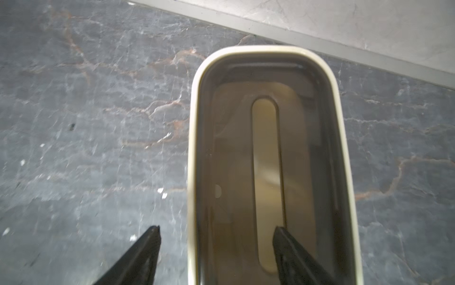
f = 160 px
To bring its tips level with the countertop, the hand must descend 84 mm.
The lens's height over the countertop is 186 mm.
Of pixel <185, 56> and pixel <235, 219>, pixel <185, 56> is lower.
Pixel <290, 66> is 71 mm above the countertop.
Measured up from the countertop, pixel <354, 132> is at 0 mm.
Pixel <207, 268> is 68 mm above the countertop.
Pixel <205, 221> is 68 mm above the countertop.
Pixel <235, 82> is 69 mm above the countertop.
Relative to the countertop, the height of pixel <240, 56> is 71 mm.
